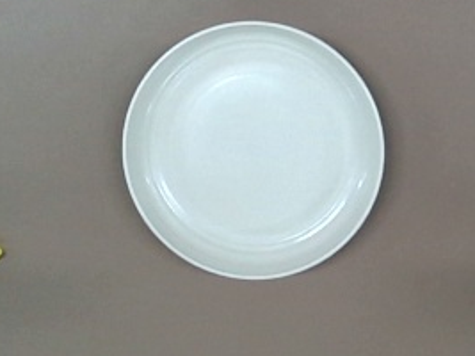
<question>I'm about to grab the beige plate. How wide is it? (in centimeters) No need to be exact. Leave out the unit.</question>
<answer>20</answer>
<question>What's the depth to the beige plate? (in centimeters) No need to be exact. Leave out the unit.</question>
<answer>54</answer>
